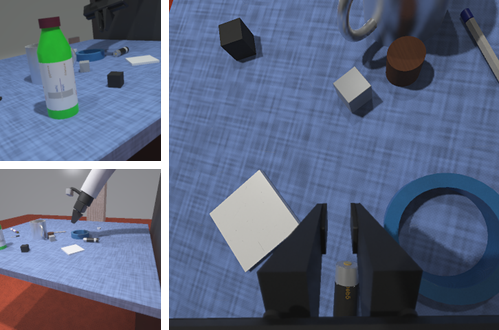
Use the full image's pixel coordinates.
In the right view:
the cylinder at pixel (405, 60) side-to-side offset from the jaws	Right 0.058 m
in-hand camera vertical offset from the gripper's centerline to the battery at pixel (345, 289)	Down 0.094 m
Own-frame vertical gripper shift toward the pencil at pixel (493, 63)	Up
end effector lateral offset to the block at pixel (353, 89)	Right 0.014 m
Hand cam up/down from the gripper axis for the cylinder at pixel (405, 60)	Up
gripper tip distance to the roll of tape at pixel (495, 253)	0.138 m
